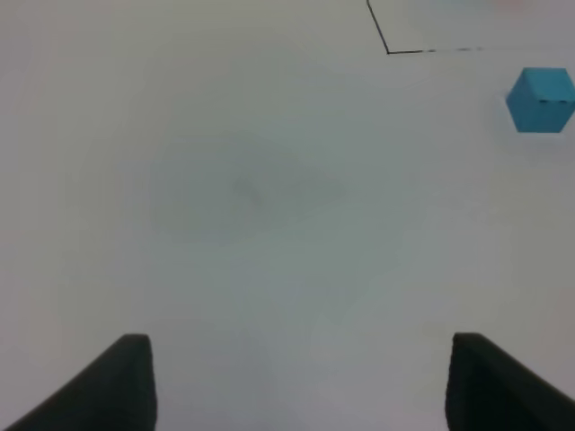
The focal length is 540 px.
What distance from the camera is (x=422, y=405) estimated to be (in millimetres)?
344

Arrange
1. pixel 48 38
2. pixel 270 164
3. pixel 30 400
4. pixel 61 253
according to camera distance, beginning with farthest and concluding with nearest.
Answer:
pixel 48 38 > pixel 270 164 > pixel 61 253 > pixel 30 400

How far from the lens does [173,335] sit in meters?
0.360

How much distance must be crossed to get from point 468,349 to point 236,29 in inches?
18.78

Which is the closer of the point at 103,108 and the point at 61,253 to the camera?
the point at 61,253

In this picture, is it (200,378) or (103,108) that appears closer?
(200,378)

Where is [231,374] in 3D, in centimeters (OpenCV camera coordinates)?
(-3.5, 10.3, 34.8)

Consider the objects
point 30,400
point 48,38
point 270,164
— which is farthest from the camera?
point 48,38

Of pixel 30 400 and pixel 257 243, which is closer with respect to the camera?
pixel 30 400

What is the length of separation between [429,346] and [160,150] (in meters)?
0.255

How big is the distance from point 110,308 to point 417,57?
0.357m

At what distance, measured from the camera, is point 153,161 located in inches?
17.30

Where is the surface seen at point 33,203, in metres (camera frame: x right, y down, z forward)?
(-0.189, -0.007, 0.411)

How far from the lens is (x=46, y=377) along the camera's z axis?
0.341 meters

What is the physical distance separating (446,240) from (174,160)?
22.1 centimetres

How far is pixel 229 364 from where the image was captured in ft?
1.153

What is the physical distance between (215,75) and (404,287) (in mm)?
255

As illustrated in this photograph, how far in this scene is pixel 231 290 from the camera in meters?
0.380

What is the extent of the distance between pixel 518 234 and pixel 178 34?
0.352 m

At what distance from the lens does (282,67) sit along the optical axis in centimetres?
50.7

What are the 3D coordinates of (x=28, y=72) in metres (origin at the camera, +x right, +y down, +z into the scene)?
(-0.228, -0.124, 0.486)

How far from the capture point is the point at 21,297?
370 mm

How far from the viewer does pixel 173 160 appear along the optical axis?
441 mm
